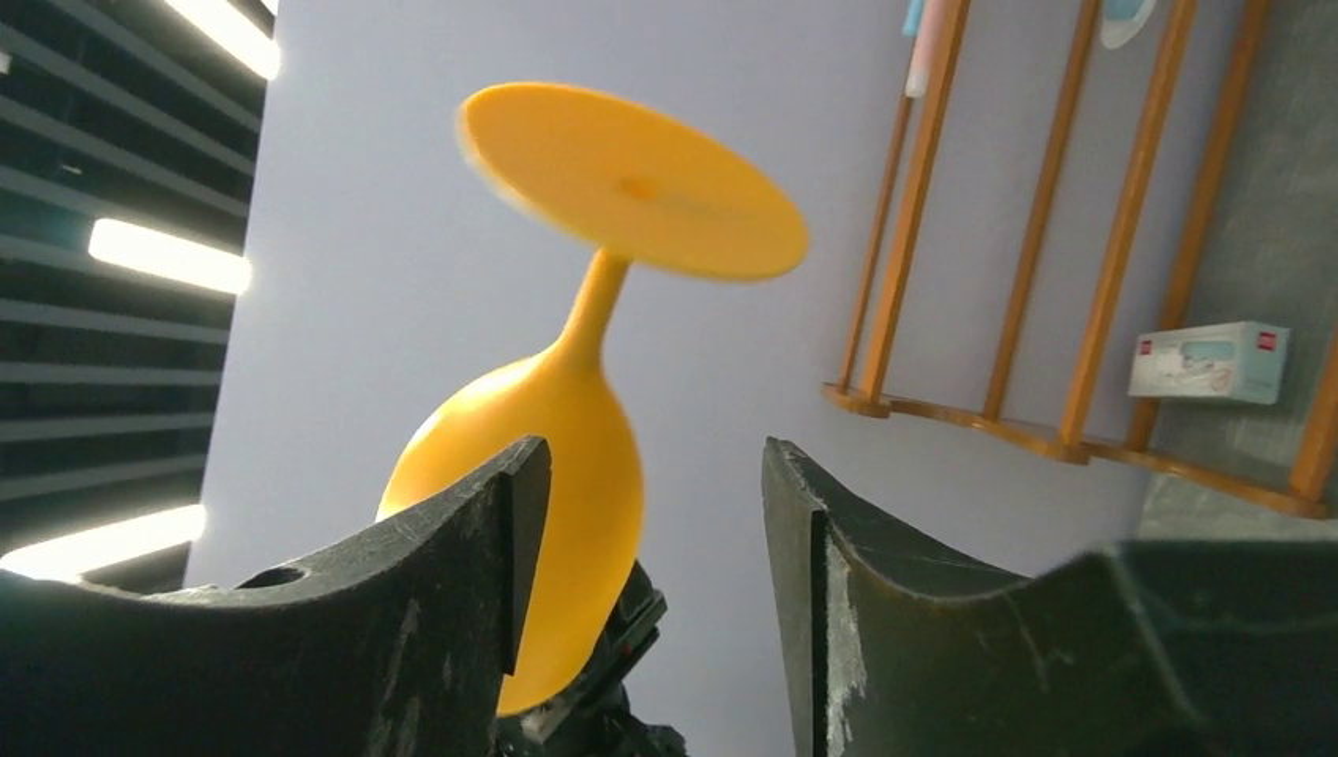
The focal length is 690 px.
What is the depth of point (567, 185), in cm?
12.4
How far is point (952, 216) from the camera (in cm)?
60.9
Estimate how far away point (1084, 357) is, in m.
0.47
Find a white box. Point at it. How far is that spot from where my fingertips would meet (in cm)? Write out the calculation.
Where the fingertips would meet: pixel (654, 461), depth ≈ 14.9 cm
White box: pixel (1210, 361), depth ≈ 49.7 cm
Ahead = object depth - fingertip depth = 49.7 - 14.9 = 34.8 cm
Right of the fingertips ≈ 39.4 cm
Down from the fingertips ≈ -2.9 cm
Straight-line distance = sqrt(ahead^2 + right^2 + down^2) = sqrt(34.8^2 + 39.4^2 + (-2.9)^2) = 52.6 cm
